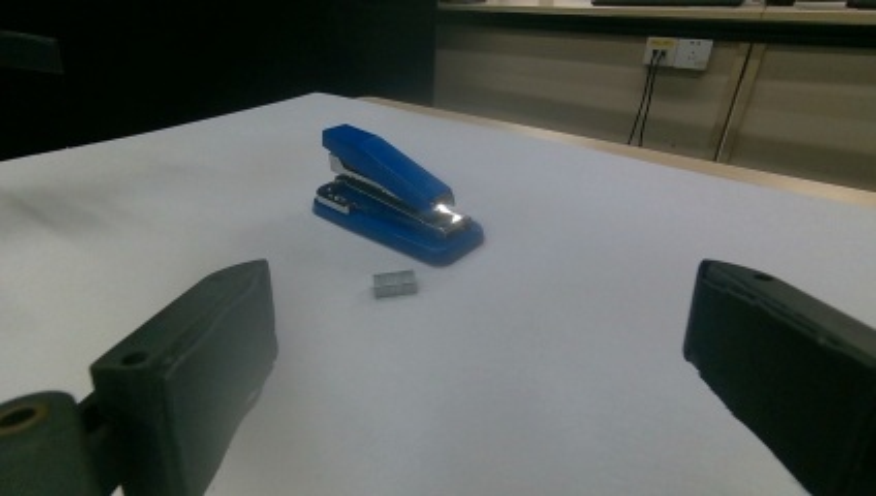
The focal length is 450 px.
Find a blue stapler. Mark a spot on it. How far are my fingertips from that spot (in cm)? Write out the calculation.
Where the fingertips would meet: pixel (472, 273), depth: about 11.2 cm
Blue stapler: pixel (385, 199), depth: about 30.7 cm
Forward = object depth - fingertip depth = 30.7 - 11.2 = 19.5 cm
Right of the fingertips: about -4.4 cm
Down from the fingertips: about -3.9 cm
Distance = sqrt(forward^2 + right^2 + down^2) = sqrt(19.5^2 + (-4.4)^2 + (-3.9)^2) = 20.4 cm
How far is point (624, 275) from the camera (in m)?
0.265
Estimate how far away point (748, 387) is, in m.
0.077
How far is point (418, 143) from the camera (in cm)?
48.0
